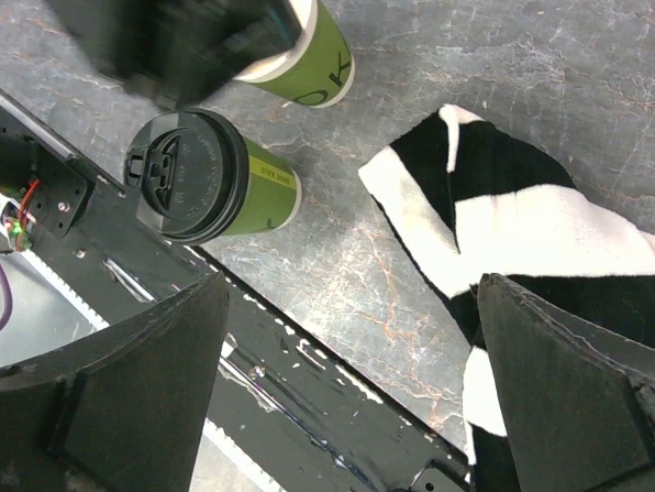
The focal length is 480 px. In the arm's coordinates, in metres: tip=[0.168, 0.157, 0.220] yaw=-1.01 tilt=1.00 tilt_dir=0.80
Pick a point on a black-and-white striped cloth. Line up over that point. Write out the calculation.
Black-and-white striped cloth: pixel (487, 210)
Where the gripper would land: (453, 272)
Gap right in the picture ~ 0.026 m
Gap up in the picture ~ 0.041 m
Picture right, in the arm's axes = (cos(yaw), sin(yaw)) = (cos(-1.01), sin(-1.01)) = (0.532, -0.847)
Picture up, in the arm's axes = (-sin(yaw), cos(yaw)) = (0.847, 0.532)
Move = gap right * picture right + gap up * picture up = 0.026 * (0.532, -0.847) + 0.041 * (0.847, 0.532) = (0.049, 0.000) m
Target = tip + move = (0.168, 0.157) + (0.049, 0.000) = (0.217, 0.157) m
Distance to move = sqrt(0.049**2 + 0.000**2) = 0.049 m
Lined up before moving (within 0.02 m)? 0.049 >= 0.02, so no
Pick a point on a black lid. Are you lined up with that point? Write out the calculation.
Black lid: pixel (186, 170)
Where the gripper would land: (453, 272)
Gap right in the picture ~ -0.151 m
Gap up in the picture ~ 0.066 m
Picture right, in the arm's axes = (cos(yaw), sin(yaw)) = (cos(-1.01), sin(-1.01)) = (0.532, -0.847)
Picture up, in the arm's axes = (-sin(yaw), cos(yaw)) = (0.847, 0.532)
Move = gap right * picture right + gap up * picture up = -0.151 * (0.532, -0.847) + 0.066 * (0.847, 0.532) = (-0.024, 0.163) m
Target = tip + move = (0.168, 0.157) + (-0.024, 0.163) = (0.144, 0.320) m
Distance to move = sqrt((-0.024)**2 + 0.163**2) = 0.165 m
Lined up (within 0.02 m)? 0.165 >= 0.02, so no
